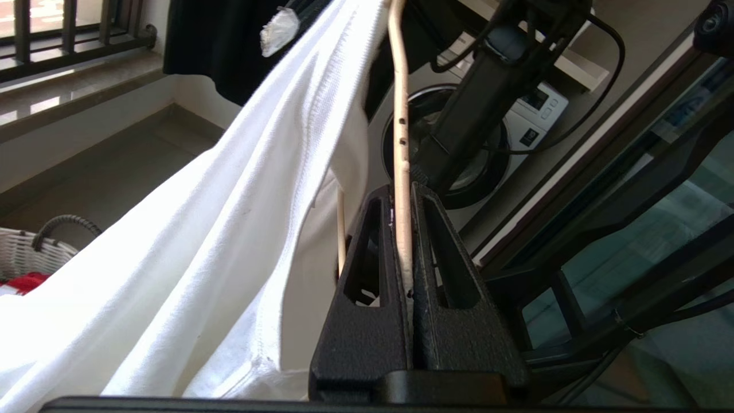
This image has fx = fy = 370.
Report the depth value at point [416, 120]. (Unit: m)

1.402 m.

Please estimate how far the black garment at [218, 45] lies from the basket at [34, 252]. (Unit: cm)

47.7 cm.

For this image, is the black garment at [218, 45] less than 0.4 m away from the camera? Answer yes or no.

No.

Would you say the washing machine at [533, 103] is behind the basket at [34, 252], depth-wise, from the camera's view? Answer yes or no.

Yes.

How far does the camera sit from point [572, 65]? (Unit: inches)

52.4 in.

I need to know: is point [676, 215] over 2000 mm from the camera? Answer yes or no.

No.

